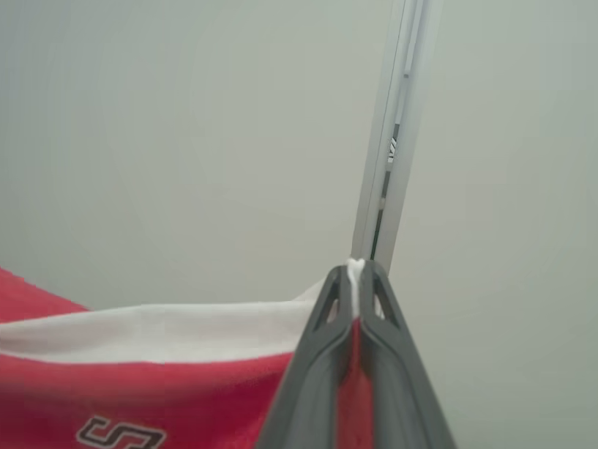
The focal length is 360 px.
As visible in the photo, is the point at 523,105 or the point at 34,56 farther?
the point at 34,56

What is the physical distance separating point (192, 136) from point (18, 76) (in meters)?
0.39

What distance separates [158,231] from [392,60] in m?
0.58

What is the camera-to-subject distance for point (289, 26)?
2.147 ft

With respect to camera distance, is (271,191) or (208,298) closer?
(271,191)

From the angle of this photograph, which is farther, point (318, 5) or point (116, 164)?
point (116, 164)

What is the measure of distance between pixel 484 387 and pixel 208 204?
2.008 feet

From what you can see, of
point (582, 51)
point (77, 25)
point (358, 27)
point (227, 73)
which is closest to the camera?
point (582, 51)

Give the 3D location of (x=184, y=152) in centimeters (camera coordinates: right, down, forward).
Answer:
(-22.7, -14.3, 77.2)

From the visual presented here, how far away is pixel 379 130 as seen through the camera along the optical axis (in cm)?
60.7

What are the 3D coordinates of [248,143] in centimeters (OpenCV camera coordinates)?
(-9.4, -15.1, 71.0)

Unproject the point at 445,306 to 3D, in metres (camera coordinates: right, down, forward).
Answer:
(0.245, 0.139, 0.576)

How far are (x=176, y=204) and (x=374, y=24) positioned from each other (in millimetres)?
511

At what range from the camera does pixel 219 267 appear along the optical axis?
0.75 metres

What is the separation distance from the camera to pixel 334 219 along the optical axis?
64.8cm

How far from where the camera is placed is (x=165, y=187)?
0.80 m

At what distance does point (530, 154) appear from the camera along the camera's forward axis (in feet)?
1.67

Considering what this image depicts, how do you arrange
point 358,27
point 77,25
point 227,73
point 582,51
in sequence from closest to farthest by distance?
point 582,51 < point 358,27 < point 227,73 < point 77,25

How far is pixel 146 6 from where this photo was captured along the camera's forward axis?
2.373 feet

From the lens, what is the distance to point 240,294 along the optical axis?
737 millimetres

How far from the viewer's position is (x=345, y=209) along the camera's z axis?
638mm

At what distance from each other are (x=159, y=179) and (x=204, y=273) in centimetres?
21.9

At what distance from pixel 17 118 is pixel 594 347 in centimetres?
117.4
